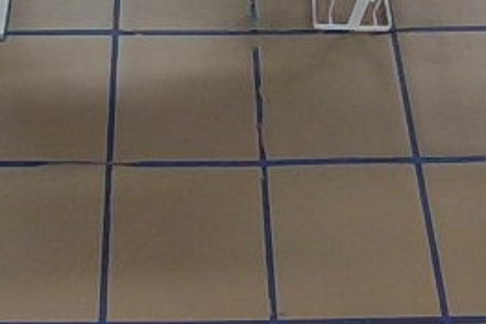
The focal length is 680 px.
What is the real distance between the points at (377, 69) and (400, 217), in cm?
25.4
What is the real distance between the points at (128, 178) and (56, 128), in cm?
14.5
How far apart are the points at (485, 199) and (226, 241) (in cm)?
39.7
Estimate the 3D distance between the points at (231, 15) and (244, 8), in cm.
2.8
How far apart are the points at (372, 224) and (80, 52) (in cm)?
54.4
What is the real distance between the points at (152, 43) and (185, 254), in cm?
36.3
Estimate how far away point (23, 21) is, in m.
1.20
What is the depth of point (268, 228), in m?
1.01
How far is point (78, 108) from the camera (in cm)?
111.2
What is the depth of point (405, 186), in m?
1.04
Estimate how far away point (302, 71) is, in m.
1.14
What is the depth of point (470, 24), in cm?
118.2
